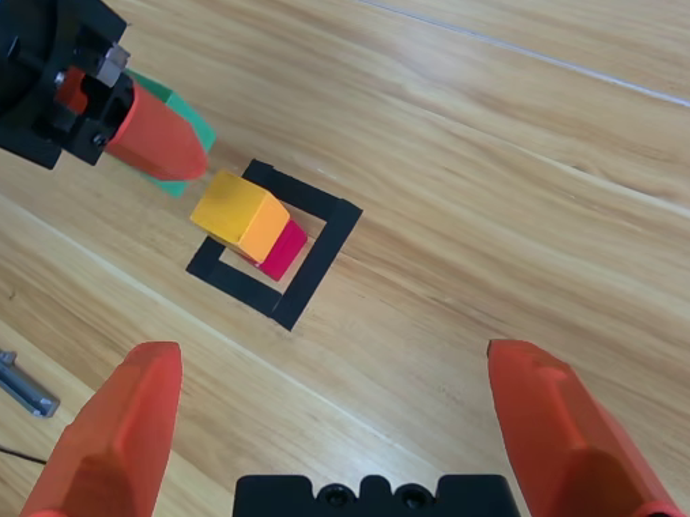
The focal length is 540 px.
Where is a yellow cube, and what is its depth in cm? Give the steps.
Pixel: (237, 212)
Endpoints: (206, 192), (277, 237)
Apparent size = √((277 − 206)² + (237 − 192)²) = 84 px
Real size ≈ 5.2 cm
Depth = focal length × real size / apparent size = 540 × 5.2 / 84 = 33.4 cm
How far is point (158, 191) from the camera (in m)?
0.438
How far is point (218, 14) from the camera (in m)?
0.458
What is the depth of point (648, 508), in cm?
9.0
